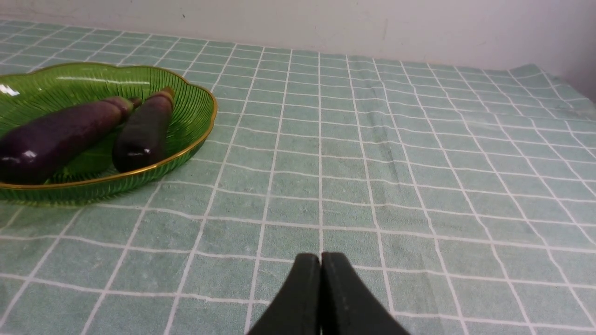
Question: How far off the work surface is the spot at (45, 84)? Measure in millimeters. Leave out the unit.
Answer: 27

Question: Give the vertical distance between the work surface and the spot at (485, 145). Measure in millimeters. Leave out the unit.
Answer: 0

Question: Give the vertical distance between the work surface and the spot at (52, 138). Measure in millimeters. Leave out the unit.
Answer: 36

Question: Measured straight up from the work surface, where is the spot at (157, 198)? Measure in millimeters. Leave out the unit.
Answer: 0

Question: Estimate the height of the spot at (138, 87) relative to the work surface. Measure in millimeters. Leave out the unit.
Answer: 22

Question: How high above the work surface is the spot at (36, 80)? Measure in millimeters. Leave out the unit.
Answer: 31

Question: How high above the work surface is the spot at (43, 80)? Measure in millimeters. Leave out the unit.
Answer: 31

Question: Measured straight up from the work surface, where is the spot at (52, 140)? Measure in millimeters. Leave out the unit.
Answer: 35

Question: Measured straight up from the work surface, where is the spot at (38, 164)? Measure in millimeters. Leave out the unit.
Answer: 27

